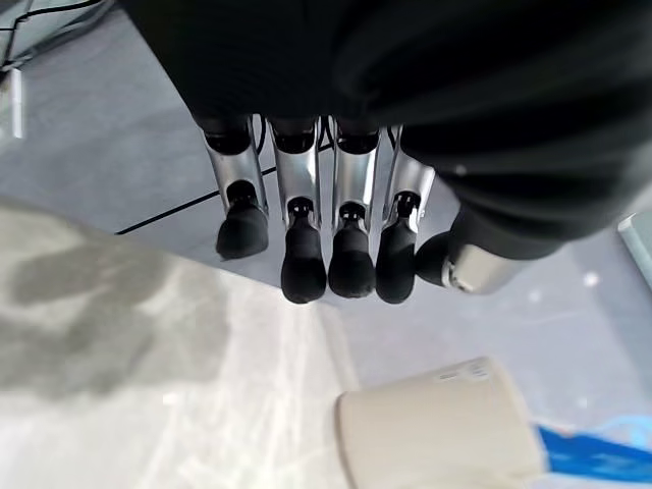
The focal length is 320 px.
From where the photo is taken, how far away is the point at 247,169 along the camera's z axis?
5.05 inches

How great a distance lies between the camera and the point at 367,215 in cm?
14.4

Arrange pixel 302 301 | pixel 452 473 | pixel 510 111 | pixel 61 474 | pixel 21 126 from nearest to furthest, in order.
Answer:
pixel 510 111 < pixel 61 474 < pixel 302 301 < pixel 452 473 < pixel 21 126

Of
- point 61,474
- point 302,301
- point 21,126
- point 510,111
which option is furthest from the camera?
point 21,126

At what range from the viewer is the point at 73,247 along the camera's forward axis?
106mm

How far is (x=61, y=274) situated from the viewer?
0.097 meters

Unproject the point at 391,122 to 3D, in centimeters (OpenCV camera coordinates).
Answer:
(1.2, -2.9, 6.5)

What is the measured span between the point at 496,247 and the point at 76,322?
4.81 inches

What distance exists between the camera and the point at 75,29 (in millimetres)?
586

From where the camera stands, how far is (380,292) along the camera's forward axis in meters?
0.130

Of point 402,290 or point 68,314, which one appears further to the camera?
point 402,290

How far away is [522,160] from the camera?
5.9 cm

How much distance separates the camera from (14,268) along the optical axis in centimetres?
8.7

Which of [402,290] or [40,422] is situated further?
[402,290]

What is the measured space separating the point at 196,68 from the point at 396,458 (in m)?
0.265

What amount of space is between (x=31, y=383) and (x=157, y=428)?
0.039m

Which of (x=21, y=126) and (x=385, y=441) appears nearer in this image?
(x=385, y=441)

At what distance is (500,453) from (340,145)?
0.776 ft

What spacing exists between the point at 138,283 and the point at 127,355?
0.095 ft

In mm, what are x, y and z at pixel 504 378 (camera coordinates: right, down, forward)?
(133, 89, 247)

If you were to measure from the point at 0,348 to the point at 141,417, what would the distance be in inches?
1.62

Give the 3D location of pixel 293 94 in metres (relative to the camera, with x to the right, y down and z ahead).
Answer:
(-0.009, -0.038, 0.071)

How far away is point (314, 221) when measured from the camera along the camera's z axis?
14.4 centimetres
